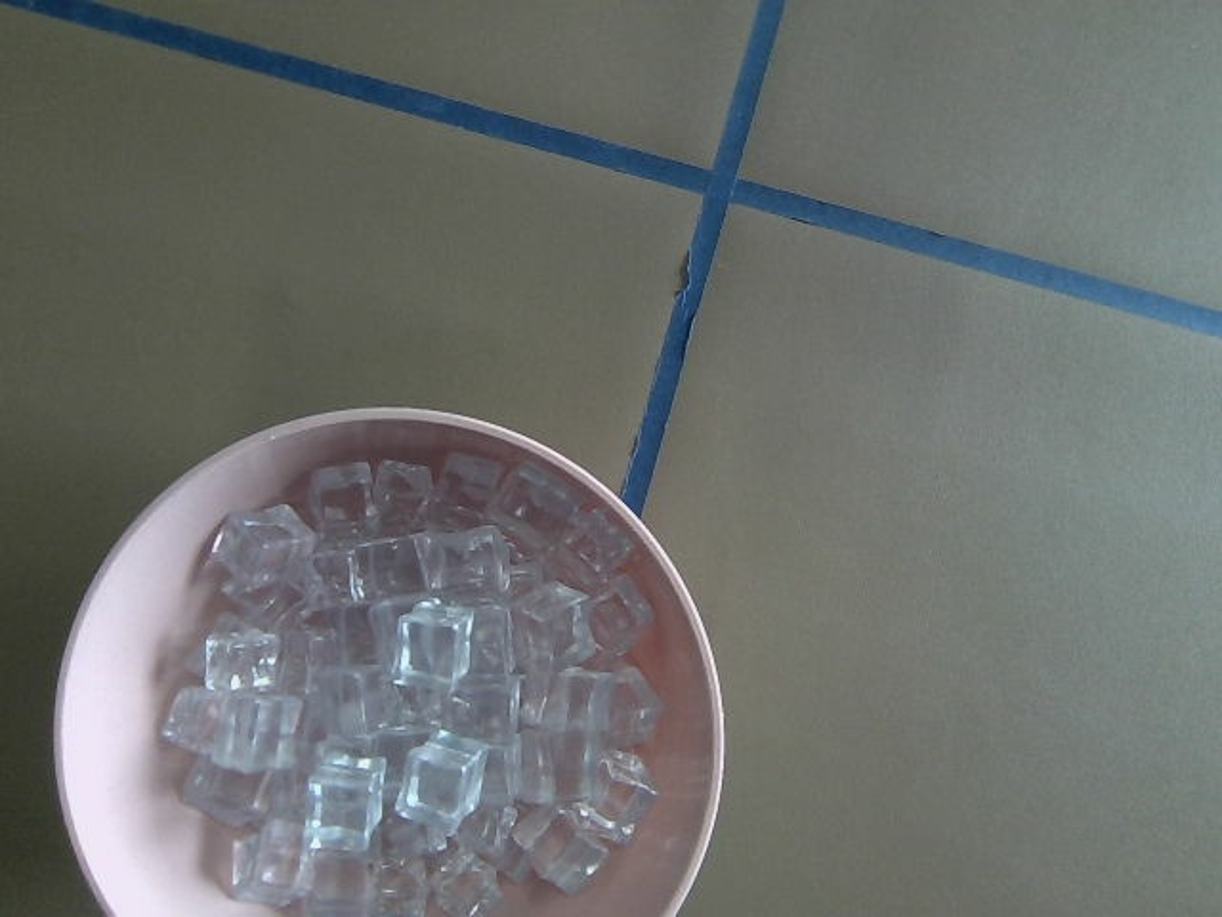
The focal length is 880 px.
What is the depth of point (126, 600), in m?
0.278
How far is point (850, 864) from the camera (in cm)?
36.3
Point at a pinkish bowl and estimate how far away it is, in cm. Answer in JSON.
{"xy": [155, 858], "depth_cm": 28.7}
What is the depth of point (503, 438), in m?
0.266
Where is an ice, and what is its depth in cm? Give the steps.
Location: (562, 851)
Opposite edges: (521, 818), (590, 875)
Size in pixels = √((590 - 521)² + (875 - 818)²) = 89 px
True size ≈ 3.1 cm
Distance from the camera = focal length × true size / size in pixels = 880 × 3.1 / 89 = 30.7 cm
